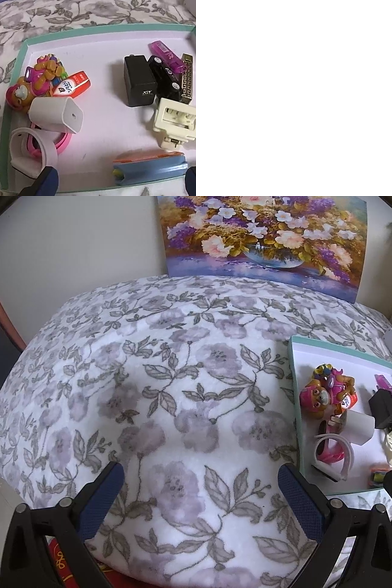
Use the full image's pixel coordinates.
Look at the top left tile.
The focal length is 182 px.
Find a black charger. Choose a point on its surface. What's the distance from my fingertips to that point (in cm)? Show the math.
Where the fingertips would meet: at (121, 169), depth ≈ 12.9 cm
Black charger: at (139, 85), depth ≈ 18.7 cm
Ahead = object depth − fingertip depth = 18.7 − 12.9 = 5.8 cm
Right of the fingertips ≈ 1.9 cm
Down from the fingertips ≈ -7.3 cm
Distance = √(ahead² + right² + down²) = √(5.8² + 1.9² + (-7.3)²) = 9.5 cm
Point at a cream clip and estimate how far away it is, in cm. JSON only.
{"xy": [177, 120], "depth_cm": 19.2}
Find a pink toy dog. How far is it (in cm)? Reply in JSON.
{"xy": [32, 85], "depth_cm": 18.5}
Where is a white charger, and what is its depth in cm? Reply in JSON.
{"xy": [59, 114], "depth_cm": 15.3}
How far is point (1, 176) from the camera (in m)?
0.160
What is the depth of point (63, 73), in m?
0.212
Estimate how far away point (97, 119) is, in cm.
21.4
